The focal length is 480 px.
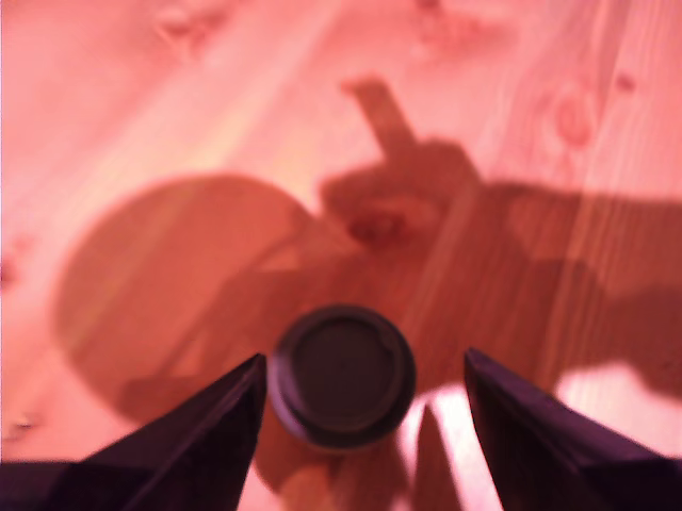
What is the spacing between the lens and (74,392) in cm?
15.2

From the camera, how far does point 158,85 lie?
0.222 meters

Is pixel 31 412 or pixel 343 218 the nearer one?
pixel 31 412

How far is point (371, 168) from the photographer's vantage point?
0.667ft

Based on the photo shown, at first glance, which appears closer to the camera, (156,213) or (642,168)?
(156,213)

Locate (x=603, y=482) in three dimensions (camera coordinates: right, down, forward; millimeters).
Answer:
(37, 32, 71)

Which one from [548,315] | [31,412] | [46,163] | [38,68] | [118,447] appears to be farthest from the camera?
[38,68]

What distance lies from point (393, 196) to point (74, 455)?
14.1 centimetres

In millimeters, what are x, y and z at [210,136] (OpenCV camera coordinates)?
(-61, -55, 208)

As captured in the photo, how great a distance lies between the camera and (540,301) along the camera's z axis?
175mm

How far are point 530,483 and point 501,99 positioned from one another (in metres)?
0.183

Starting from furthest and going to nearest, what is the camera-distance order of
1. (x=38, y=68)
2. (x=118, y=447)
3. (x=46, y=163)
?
(x=38, y=68)
(x=46, y=163)
(x=118, y=447)

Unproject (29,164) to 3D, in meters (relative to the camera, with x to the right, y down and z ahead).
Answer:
(-0.131, -0.041, 0.196)

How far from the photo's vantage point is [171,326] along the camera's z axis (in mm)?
165

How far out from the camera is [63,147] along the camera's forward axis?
0.201 metres

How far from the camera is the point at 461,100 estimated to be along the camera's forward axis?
22.6cm

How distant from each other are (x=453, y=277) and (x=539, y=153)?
7.7cm

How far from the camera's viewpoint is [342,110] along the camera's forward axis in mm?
219

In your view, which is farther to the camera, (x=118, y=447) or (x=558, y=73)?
(x=558, y=73)

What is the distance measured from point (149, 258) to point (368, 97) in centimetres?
12.1

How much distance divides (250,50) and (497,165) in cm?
13.1

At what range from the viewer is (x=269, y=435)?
0.148 meters

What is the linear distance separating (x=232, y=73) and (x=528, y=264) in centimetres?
15.9
